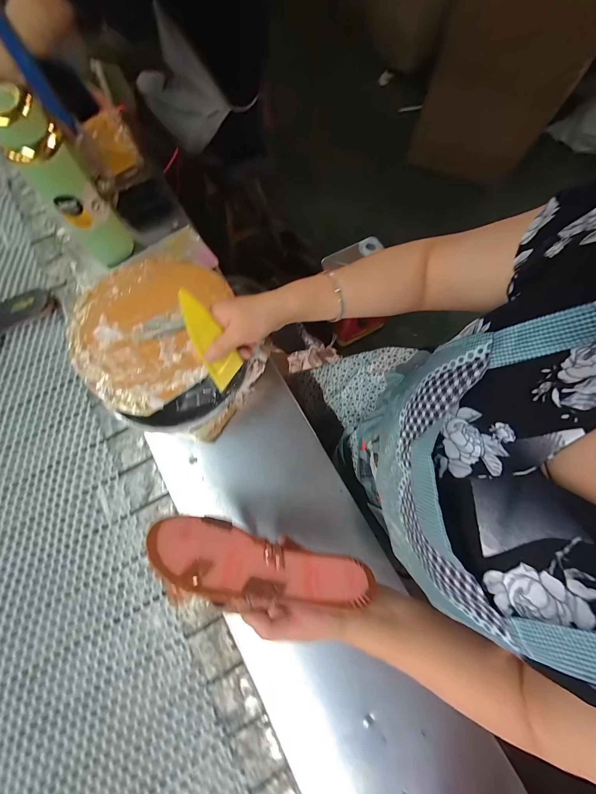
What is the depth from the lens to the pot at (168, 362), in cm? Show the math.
Edges: (68, 348), (266, 349)
Actual span across the view ≈ 31.1 cm
Span in the image = √((266 - 68)² + (349 - 348)²) = 198 px
Focal length ≈ 290 px
Distance = focal length · actual span / span in the image = 290 · 31.1 / 198 = 45.6 cm
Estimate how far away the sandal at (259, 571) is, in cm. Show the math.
Edges: (146, 546), (369, 600)
Actual span across the view ≈ 25.1 cm
Span in the image = √((369 - 146)² + (600 - 546)²) = 229 px
Distance = focal length · actual span / span in the image = 290 · 25.1 / 229 = 31.8 cm
